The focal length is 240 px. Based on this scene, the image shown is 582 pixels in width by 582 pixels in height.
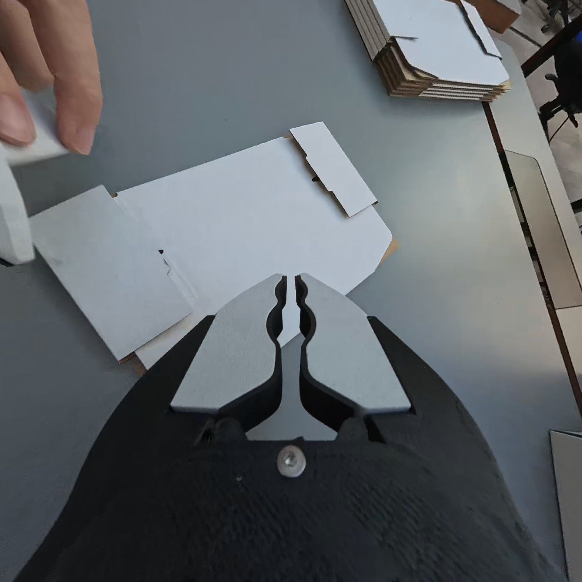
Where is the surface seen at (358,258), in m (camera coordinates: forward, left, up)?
(0.235, -0.065, 0.032)

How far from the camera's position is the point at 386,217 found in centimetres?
26.2

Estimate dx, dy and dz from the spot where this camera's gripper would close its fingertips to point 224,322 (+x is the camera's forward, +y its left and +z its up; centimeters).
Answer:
(-5.3, 2.5, -2.0)

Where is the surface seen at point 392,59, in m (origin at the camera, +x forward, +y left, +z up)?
(0.296, -0.123, 0.281)

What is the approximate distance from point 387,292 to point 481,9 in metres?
0.618

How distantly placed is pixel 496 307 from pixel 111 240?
396mm

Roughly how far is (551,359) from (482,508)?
0.401m

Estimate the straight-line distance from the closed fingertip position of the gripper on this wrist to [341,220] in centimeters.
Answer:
12.2

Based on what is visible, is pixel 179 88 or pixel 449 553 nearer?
pixel 449 553

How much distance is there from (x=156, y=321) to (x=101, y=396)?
0.167ft

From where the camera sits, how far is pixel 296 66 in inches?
10.30

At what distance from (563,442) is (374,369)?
36.1 cm

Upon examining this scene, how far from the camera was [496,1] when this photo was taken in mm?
442

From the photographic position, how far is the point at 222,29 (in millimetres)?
237

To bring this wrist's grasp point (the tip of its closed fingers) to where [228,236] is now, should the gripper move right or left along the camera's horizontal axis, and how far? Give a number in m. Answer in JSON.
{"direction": "left", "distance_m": 0.050}

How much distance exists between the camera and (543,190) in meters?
0.405

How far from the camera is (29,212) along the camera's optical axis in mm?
150

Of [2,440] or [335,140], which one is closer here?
[2,440]

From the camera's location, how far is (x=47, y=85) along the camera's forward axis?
120 millimetres

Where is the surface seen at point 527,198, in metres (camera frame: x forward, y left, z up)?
(0.381, -0.370, 0.144)

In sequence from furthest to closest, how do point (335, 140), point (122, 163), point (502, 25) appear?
1. point (502, 25)
2. point (335, 140)
3. point (122, 163)

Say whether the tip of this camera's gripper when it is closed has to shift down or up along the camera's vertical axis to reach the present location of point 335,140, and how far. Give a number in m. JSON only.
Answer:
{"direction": "up", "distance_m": 0.148}

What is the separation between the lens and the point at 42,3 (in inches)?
3.57

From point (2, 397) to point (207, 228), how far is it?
0.486 ft

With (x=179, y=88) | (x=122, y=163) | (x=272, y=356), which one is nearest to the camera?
(x=272, y=356)

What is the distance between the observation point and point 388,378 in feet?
0.234

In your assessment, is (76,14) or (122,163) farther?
(122,163)
